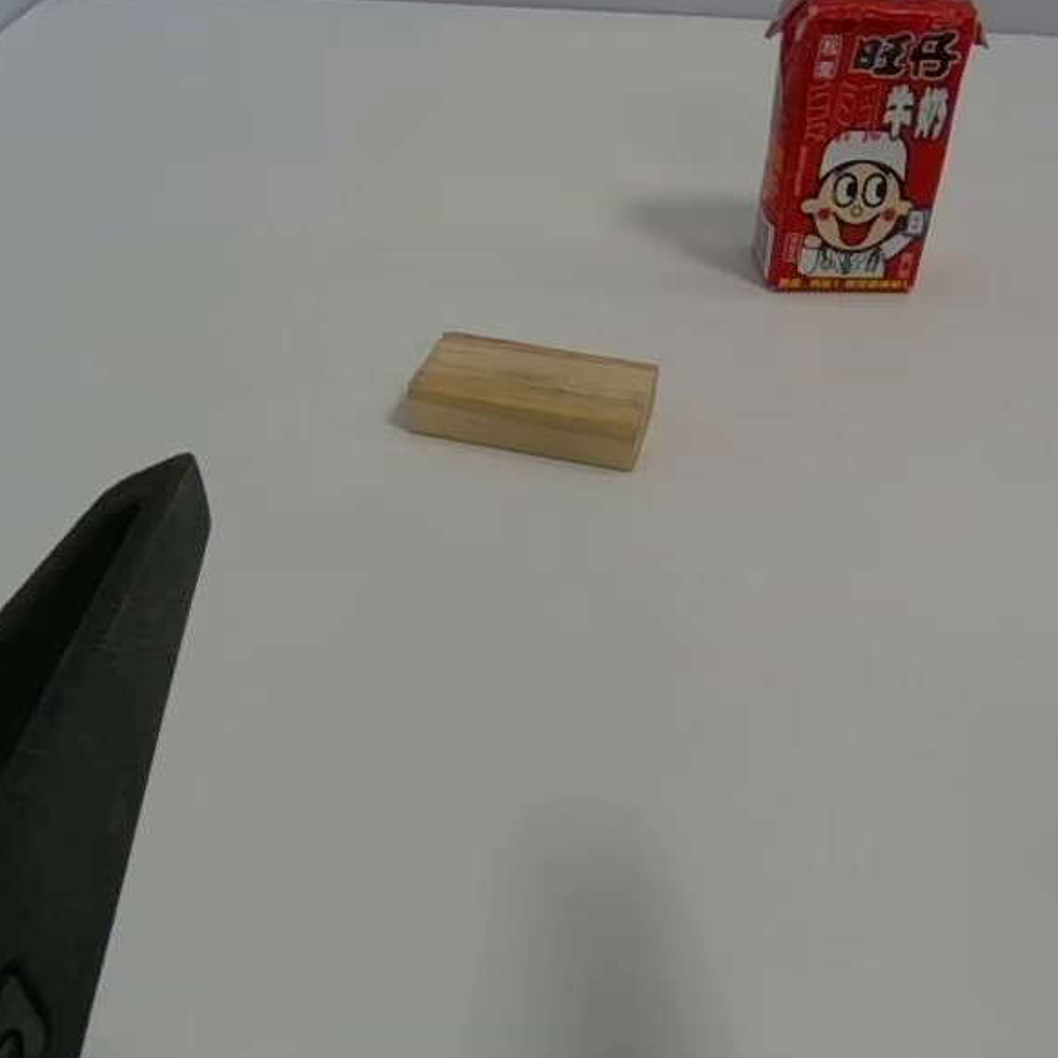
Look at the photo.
[request] From the image, estimate how long the wooden block located at [532, 401] really is.
[reply] 6.3 cm, roughly.
[request] how wide the wooden block located at [532, 401] is?
[reply] Somewhere near 3.0 cm.
[request] distance camera the wooden block located at [532, 401]
[reply] Roughly 30.0 cm from the viewpoint.
